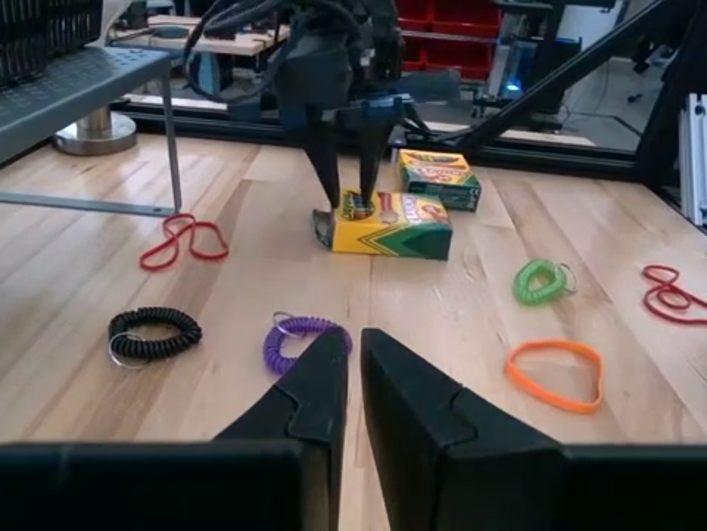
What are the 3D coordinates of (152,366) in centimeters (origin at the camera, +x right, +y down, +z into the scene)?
(-11.6, 5.8, 26.4)

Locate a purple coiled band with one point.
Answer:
(307, 342)

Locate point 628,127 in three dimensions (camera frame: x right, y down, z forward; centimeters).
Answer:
(202.1, -101.8, 370.1)

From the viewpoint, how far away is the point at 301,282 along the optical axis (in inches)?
13.88

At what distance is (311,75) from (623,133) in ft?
12.96

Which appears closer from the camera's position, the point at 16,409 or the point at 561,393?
the point at 16,409

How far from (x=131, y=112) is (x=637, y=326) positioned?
611mm

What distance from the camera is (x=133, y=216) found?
412 mm

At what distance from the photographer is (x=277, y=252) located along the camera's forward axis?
0.38m

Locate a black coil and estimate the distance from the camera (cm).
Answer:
(155, 332), 28.5 cm

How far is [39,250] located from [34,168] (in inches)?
7.10

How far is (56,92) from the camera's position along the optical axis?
236 millimetres

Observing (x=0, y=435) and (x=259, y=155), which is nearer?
(x=0, y=435)

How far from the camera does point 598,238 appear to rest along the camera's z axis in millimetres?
472

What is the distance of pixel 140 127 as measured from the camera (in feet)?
1.97

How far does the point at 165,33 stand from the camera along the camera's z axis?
169.2cm

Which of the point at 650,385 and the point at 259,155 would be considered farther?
the point at 259,155

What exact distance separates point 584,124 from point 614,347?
3.82 metres

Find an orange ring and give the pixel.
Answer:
[556, 373]

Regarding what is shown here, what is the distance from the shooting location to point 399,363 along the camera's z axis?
85 mm
